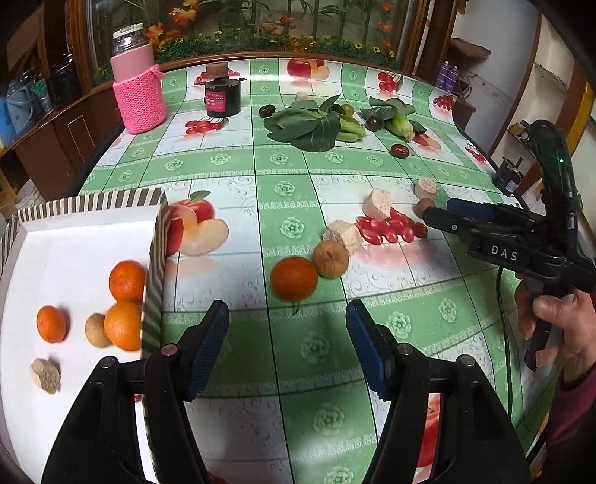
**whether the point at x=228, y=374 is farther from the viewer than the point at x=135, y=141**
no

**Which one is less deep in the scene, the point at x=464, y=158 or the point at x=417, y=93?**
the point at x=464, y=158

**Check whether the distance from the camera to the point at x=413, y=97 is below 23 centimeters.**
no

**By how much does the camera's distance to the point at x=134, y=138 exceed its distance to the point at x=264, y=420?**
approximately 16.7 centimeters

